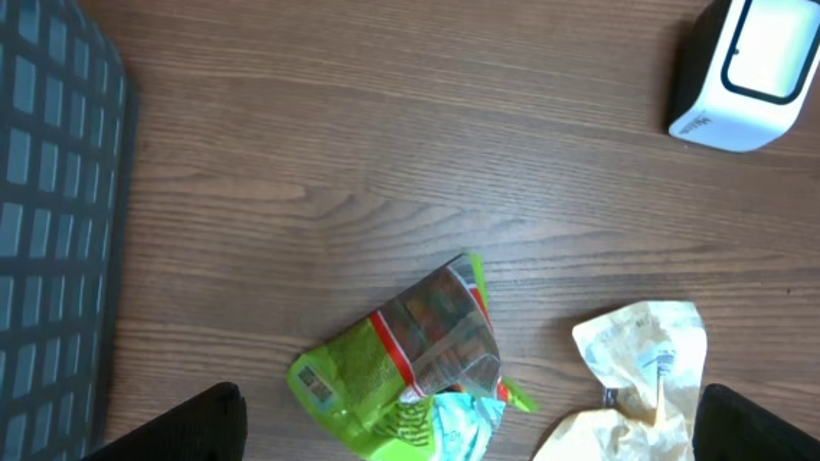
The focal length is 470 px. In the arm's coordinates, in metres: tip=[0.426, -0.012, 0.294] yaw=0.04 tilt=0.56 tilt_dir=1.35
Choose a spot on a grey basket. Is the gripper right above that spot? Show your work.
Grey basket: at (68, 100)
Spot straight below the gripper: (405, 318)
Error right in the picture ≈ -0.203 m
Error up in the picture ≈ 0.132 m
Picture right, in the arm's axes = (cos(yaw), sin(yaw)) = (cos(0.04), sin(0.04)) = (0.999, 0.040)
Picture up, in the arm's axes = (-sin(yaw), cos(yaw)) = (-0.040, 0.999)
Move = error right × picture right + error up × picture up = -0.203 × (0.999, 0.040) + 0.132 × (-0.040, 0.999) = (-0.208, 0.124) m
Target = tip + move = (0.426, -0.012) + (-0.208, 0.124) = (0.218, 0.112) m
Distance to move = √((-0.208)² + 0.124²) = 0.242 m
Lined up (within 0.02 m)? 0.242 ≥ 0.02, so no
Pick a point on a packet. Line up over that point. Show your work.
Packet: at (466, 415)
Spot straight below the gripper: (405, 318)
Error right in the picture ≈ 0.044 m
Error up in the picture ≈ -0.070 m
Picture right, in the arm's axes = (cos(yaw), sin(yaw)) = (cos(0.04), sin(0.04)) = (0.999, 0.040)
Picture up, in the arm's axes = (-sin(yaw), cos(yaw)) = (-0.040, 0.999)
Move = error right × picture right + error up × picture up = 0.044 × (0.999, 0.040) + (-0.070) × (-0.040, 0.999) = (0.047, -0.068) m
Target = tip + move = (0.426, -0.012) + (0.047, -0.068) = (0.473, -0.080) m
Distance to move = √(0.047² + (-0.068)²) = 0.083 m
Already lined up (within 0.02 m)? 0.083 ≥ 0.02, so no
